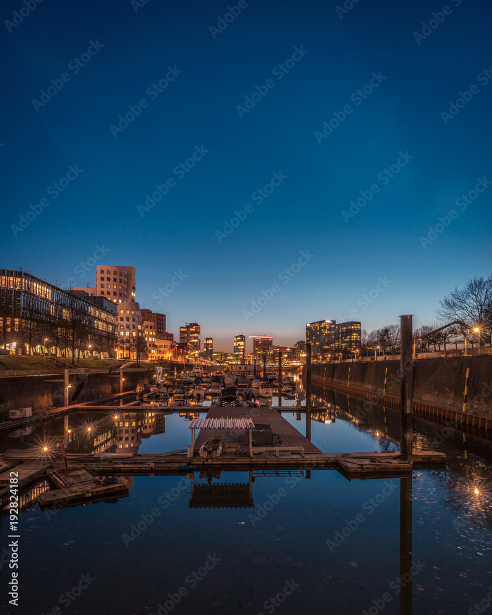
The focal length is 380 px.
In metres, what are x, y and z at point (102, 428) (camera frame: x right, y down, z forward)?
(-15.15, 12.82, 40.00)

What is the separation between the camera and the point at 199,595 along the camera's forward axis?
12.2 metres

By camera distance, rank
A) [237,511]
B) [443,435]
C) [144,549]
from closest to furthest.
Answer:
1. [144,549]
2. [237,511]
3. [443,435]

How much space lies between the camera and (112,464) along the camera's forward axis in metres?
24.3

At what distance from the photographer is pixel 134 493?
2095 cm

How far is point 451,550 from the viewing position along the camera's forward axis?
49.5 feet

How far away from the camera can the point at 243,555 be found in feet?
47.8

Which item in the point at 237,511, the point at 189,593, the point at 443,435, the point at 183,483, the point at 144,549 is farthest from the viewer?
the point at 443,435

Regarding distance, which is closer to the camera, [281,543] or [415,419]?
[281,543]

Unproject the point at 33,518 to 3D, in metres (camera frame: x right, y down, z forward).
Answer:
(-9.84, 9.76, 17.56)

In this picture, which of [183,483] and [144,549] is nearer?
[144,549]

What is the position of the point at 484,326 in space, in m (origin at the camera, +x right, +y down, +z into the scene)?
(39.10, 3.18, 62.19)

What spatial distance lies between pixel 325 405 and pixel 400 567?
5068cm

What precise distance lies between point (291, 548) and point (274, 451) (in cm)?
1102

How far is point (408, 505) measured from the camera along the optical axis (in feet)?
64.8

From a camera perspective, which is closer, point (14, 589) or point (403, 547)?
point (14, 589)

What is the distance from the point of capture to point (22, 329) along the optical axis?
74000 millimetres

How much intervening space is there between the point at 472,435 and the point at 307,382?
2297 centimetres

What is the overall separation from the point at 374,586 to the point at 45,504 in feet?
50.0

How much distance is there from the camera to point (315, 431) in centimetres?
4159

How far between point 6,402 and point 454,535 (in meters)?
41.6

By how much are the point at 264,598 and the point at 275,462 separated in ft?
41.9

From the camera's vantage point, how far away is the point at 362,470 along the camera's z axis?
23.6 metres
